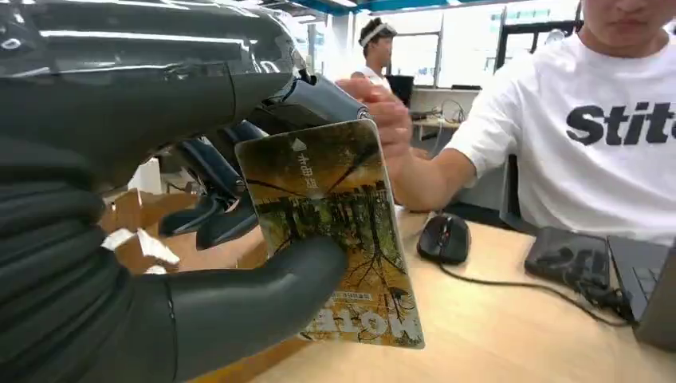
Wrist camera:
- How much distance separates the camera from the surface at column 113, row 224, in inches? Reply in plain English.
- The camera is separated from the surface at column 113, row 224 by 13.6 inches.
